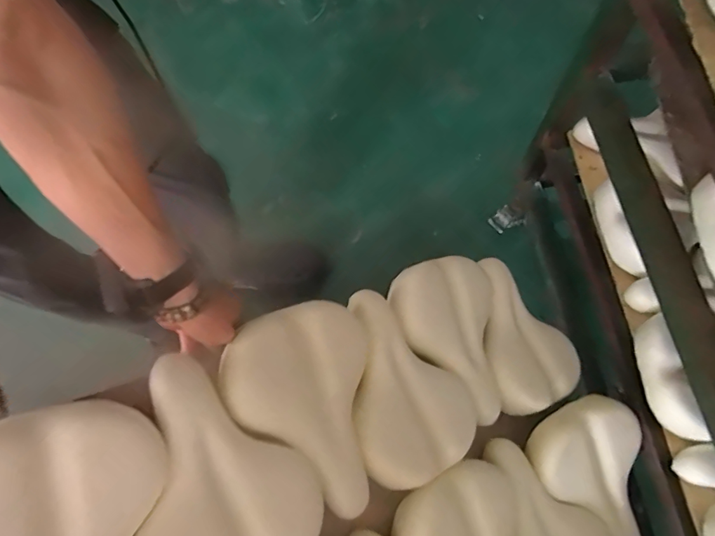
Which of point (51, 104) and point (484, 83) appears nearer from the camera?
point (51, 104)

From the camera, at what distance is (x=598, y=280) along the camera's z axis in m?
0.82

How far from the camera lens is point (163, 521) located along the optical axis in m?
0.42

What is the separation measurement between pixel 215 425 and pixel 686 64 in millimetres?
689

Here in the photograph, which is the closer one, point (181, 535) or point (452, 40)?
point (181, 535)

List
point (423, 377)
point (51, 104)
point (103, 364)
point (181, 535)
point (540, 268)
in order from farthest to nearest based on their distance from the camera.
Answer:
1. point (103, 364)
2. point (540, 268)
3. point (423, 377)
4. point (181, 535)
5. point (51, 104)

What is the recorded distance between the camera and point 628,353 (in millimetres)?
748

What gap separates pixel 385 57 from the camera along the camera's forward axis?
1.49 metres

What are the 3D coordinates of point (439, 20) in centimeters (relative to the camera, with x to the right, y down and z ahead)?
(27.9, -84.9, 155.5)

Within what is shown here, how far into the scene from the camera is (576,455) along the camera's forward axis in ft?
2.27

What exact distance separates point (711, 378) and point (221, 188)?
71.8cm

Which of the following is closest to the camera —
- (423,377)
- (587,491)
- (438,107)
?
(423,377)

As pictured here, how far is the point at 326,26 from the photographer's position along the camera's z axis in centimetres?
153.5

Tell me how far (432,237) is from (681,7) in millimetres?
725

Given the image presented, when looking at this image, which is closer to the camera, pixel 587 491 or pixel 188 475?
pixel 188 475

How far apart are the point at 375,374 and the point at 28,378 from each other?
98.1cm

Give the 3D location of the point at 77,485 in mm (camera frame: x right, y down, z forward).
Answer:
(-239, 186, 388)

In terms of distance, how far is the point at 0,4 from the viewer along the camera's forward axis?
0.794 ft

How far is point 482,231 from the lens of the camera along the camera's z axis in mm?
1168

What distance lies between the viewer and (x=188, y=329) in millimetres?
491

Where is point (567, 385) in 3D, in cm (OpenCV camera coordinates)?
(34.1, 19.1, 73.5)

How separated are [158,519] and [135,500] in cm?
2.9

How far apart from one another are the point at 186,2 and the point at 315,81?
0.58 meters
